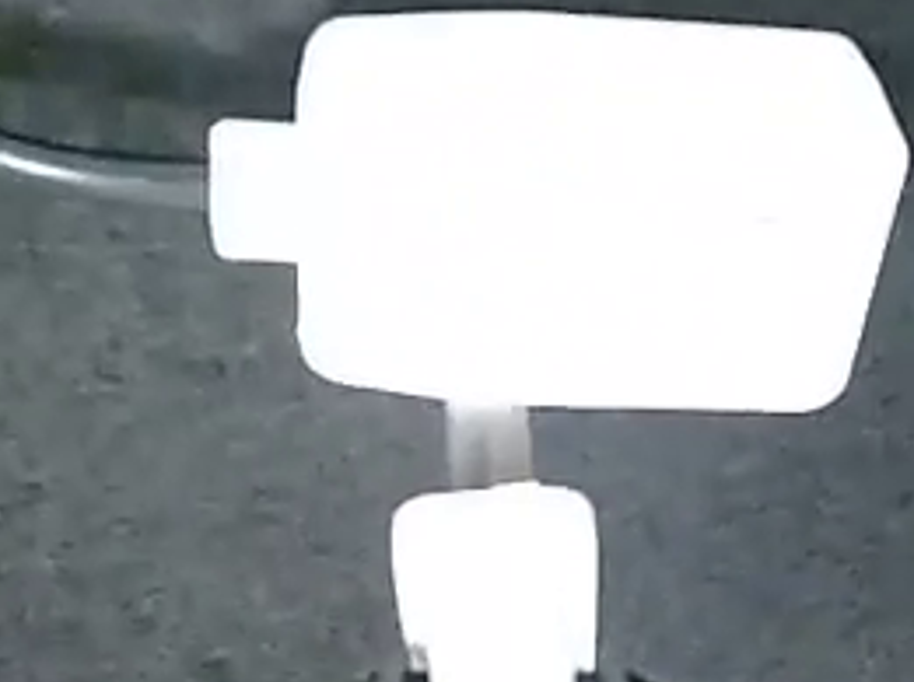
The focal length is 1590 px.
the small white rounded outlet block seen at (534, 211) z distance from camera	12.8 cm
the small white rounded outlet block seen at (534, 211) width across	3.3 cm
the small white rounded outlet block seen at (534, 211) size along longest axis	5.8 cm
